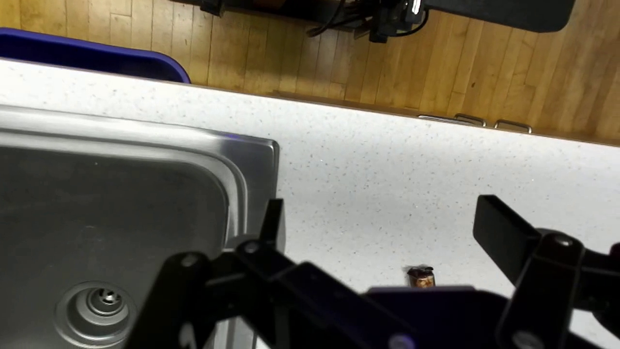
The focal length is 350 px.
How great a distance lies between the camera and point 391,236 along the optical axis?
436 millimetres

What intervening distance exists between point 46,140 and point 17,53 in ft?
1.614

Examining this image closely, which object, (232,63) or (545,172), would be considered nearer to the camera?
(545,172)

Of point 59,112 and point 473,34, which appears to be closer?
point 59,112

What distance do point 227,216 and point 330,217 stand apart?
0.117 meters

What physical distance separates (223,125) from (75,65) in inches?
20.50

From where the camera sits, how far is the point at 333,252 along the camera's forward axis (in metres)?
0.427

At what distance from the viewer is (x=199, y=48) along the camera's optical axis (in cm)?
114.0

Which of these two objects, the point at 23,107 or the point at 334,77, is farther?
the point at 334,77

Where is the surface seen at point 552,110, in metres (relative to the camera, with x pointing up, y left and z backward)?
(0.251, -1.003, -1.484)

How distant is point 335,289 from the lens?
0.087 meters

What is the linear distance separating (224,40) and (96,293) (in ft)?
2.808

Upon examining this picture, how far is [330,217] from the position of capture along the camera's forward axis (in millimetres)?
414

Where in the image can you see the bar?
(421, 277)

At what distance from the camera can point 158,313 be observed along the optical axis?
86mm

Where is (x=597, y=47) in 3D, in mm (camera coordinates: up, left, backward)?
(500, -1152, -1434)

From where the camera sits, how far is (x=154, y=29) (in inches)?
43.46

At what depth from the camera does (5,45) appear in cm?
65.6
